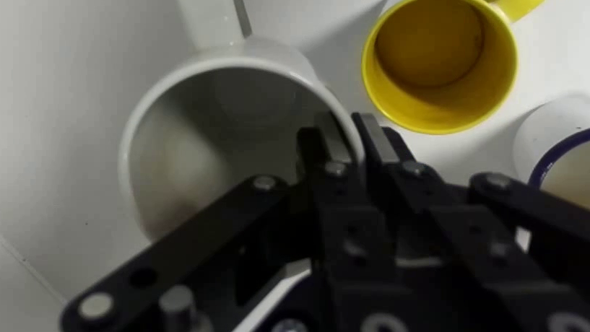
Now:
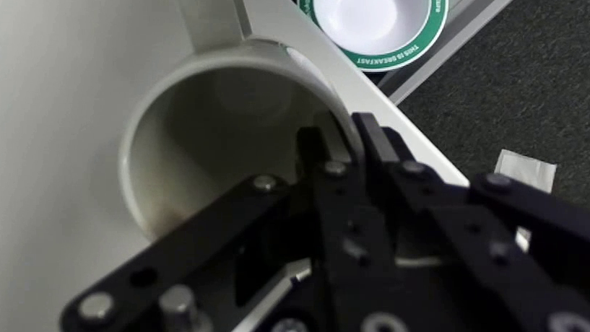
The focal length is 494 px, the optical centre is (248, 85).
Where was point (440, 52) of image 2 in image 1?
out of view
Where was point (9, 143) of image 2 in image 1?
[145, 70]
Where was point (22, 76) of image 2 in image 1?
out of view
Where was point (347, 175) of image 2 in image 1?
on the gripper
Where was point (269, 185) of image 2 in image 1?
on the gripper
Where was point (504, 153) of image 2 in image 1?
out of view
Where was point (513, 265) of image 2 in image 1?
on the gripper
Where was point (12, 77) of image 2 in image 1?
out of view
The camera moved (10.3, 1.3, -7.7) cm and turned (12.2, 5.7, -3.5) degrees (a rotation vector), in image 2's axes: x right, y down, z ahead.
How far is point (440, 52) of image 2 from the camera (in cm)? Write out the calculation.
Same point in image 1: out of view, so can't triangulate
Depth by eye ≈ 53.1 cm
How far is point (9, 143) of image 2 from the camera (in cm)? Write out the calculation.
Same point in image 1: (145, 70)
Lens distortion: small
With the camera's turn undone = (145, 70) rotated by (-12.2, -5.7, 3.5) degrees = (88, 169)
Disparity in x = 88 − 9 = 79 px
Pixels from centre = 88 − 248 = -160 px
Depth = (focal length × move right − pixels from centre × move ahead) / disparity = (494 × 10.3 − (-160) × (-7.7)) / 79 = (5088.2 − 1232) / 79 = 3856.2 / 79 = 48.8 cm
